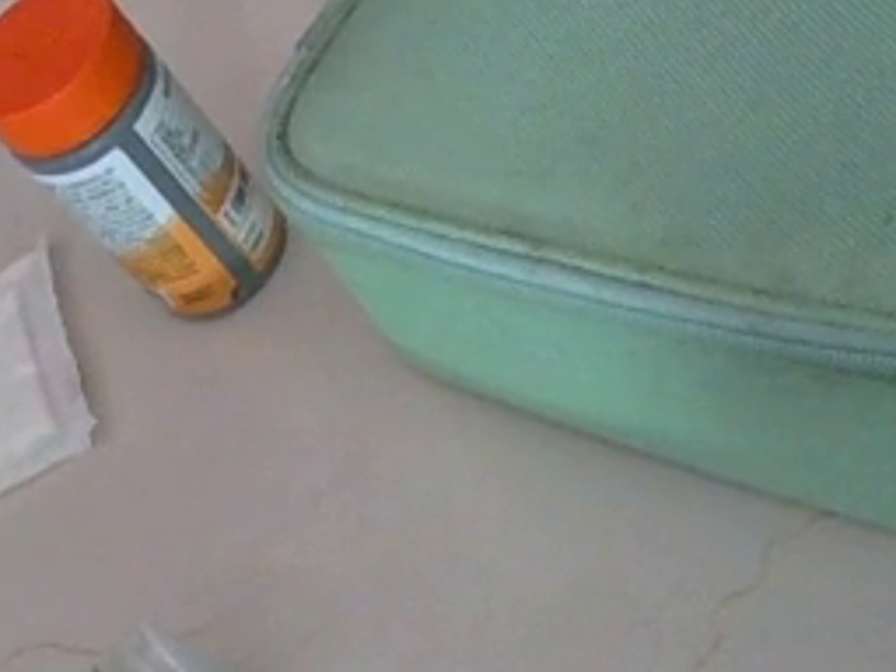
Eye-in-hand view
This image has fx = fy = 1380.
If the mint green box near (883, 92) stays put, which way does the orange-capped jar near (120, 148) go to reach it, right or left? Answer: Right.
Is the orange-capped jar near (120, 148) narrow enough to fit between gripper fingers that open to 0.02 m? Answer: No.
